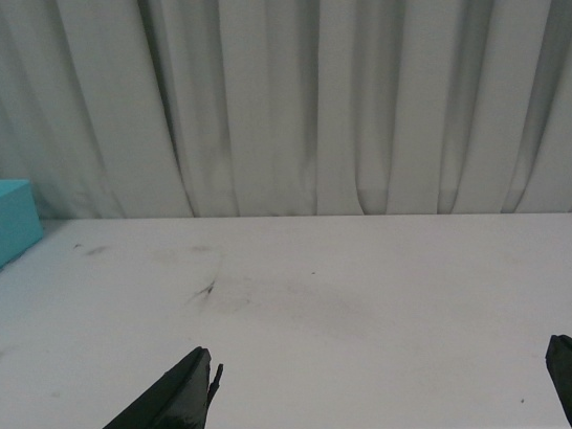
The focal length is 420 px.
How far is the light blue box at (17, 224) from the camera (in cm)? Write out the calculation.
Physical size ≈ 11.6 cm
Edges: (17, 180), (17, 255)
Size in pixels = 255 − 180 = 75 px
Distance = focal length × physical size / size in pixels = 420 × 11.6 / 75 = 65.0 cm
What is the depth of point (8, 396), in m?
0.41
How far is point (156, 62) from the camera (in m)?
0.60
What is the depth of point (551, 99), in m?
0.63
